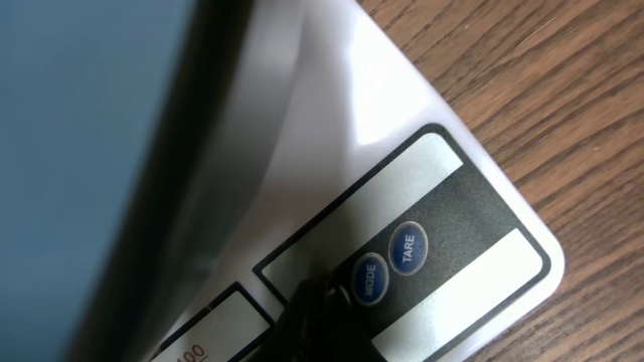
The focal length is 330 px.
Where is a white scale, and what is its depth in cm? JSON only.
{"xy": [389, 207], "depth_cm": 9.3}
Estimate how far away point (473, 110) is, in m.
0.109
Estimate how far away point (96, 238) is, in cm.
10.6
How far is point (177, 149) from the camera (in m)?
0.101
